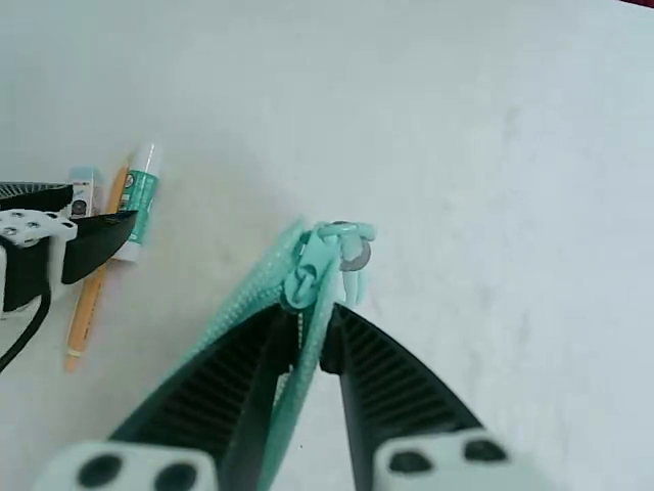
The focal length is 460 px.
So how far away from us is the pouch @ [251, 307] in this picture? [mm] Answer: 135
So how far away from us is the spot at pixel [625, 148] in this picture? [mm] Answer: 335
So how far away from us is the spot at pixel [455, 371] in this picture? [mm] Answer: 310
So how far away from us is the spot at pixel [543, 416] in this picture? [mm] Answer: 308
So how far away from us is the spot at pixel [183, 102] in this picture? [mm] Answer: 320
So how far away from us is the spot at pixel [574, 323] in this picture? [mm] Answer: 317
